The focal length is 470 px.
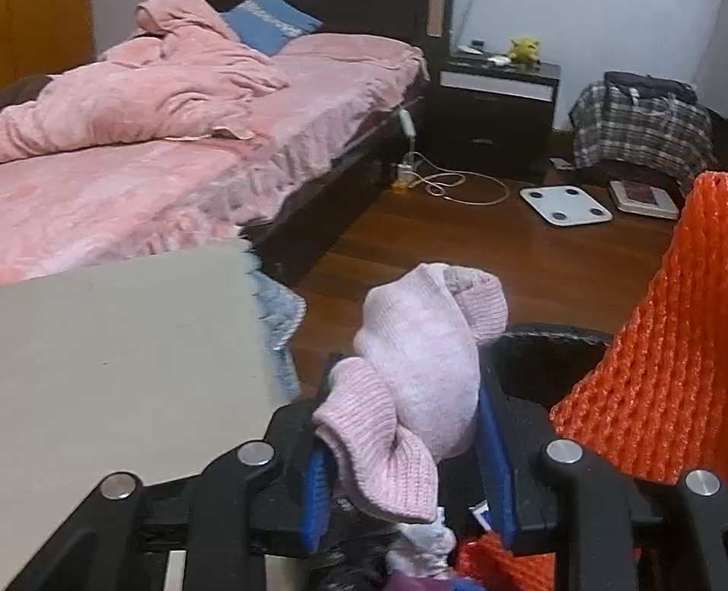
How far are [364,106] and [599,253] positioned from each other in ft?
3.037

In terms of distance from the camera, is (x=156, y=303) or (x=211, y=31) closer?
(x=156, y=303)

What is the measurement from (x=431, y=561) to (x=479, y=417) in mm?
335

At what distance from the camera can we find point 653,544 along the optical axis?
2.47 inches

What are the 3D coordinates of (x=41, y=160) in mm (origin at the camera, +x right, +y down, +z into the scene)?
(-828, -308, 939)

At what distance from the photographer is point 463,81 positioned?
1684 millimetres

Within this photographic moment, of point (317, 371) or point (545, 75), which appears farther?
point (545, 75)

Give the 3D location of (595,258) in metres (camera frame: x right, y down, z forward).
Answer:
(0.744, -0.106, 1.375)

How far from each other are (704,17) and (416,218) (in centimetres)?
160.1

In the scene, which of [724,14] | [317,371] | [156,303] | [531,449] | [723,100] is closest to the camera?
[531,449]

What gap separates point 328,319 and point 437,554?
85.8 cm

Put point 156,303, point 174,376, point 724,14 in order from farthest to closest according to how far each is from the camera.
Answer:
point 724,14, point 156,303, point 174,376

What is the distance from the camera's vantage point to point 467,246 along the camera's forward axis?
1.455 metres

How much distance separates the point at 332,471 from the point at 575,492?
0.147 ft

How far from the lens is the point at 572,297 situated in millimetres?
1233

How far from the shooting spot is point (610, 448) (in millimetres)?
179

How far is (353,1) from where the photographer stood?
192.7 centimetres

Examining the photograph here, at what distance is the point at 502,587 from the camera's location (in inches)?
12.26

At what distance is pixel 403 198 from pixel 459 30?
0.922m

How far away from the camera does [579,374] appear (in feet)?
1.249

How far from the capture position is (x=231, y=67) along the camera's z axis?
1.227 metres

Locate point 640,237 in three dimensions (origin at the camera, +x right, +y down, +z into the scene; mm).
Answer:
(998, -191, 1472)

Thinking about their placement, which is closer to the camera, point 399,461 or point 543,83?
point 399,461
